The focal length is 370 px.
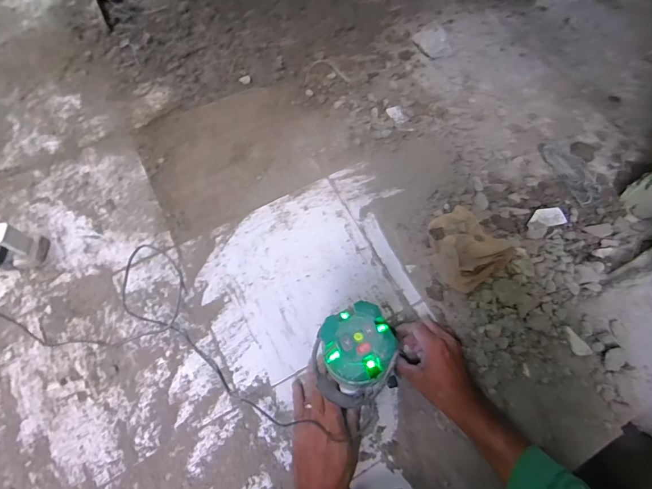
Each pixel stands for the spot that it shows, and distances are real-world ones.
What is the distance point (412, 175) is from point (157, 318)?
0.522 meters

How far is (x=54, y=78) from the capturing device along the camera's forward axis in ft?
3.066

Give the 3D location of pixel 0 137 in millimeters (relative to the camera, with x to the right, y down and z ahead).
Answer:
(-687, -229, 872)

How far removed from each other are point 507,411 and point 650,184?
19.08 inches

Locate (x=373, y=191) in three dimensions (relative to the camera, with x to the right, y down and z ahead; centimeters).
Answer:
(9.7, -10.3, 72.0)

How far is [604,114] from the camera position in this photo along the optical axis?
0.797 m

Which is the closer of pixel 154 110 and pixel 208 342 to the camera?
pixel 208 342

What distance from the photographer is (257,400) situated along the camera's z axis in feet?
1.911

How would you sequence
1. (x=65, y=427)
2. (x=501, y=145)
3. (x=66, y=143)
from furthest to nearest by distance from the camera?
(x=66, y=143) → (x=501, y=145) → (x=65, y=427)

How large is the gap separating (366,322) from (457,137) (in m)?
0.511

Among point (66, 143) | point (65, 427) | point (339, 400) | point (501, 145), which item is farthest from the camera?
point (66, 143)

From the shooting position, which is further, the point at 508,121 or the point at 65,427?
the point at 508,121

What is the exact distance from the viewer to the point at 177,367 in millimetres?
615

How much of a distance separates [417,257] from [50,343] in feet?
2.049

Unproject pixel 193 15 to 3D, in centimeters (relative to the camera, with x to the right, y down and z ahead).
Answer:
(-33.0, -58.3, 98.7)

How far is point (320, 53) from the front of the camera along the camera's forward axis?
2.932ft

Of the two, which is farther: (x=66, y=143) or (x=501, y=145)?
(x=66, y=143)

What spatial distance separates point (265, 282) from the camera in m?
0.655

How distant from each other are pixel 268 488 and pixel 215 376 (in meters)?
0.178

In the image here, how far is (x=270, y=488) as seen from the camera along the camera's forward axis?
1.756 feet

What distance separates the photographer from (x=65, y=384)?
0.625m

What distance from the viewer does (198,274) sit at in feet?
2.221

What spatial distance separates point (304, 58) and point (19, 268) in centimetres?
72.0
